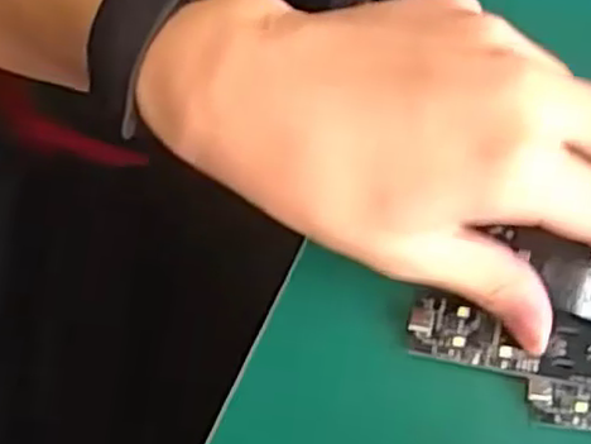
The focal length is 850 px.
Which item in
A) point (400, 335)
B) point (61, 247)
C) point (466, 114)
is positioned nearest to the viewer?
point (466, 114)

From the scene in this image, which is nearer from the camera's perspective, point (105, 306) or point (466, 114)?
point (466, 114)

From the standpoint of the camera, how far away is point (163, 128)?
25.7cm

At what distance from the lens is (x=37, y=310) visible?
41.5cm

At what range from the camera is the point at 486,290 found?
0.267 m

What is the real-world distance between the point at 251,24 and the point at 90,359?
0.223 meters

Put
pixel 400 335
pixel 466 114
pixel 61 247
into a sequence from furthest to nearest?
pixel 61 247 > pixel 400 335 > pixel 466 114

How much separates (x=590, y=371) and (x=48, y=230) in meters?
0.260

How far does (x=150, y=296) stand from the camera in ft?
1.379

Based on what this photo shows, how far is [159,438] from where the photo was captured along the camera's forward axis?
40.7cm

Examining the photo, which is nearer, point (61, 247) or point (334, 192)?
point (334, 192)

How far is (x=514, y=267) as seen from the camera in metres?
0.267

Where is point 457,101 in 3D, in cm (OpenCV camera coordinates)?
(4.5, -3.3, 23.0)

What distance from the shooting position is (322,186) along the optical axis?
24.2 centimetres

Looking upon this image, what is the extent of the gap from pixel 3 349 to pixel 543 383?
256mm

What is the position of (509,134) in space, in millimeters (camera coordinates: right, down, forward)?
(59, -24, 229)

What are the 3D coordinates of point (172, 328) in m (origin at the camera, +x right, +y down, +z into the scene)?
(-0.059, 0.052, 0.419)

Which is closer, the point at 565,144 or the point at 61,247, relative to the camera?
the point at 565,144

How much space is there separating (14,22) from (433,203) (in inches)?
6.42

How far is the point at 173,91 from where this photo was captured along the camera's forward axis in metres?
0.250

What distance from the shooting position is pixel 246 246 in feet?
1.372

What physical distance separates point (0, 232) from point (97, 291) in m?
0.053

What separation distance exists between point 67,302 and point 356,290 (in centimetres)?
17.8
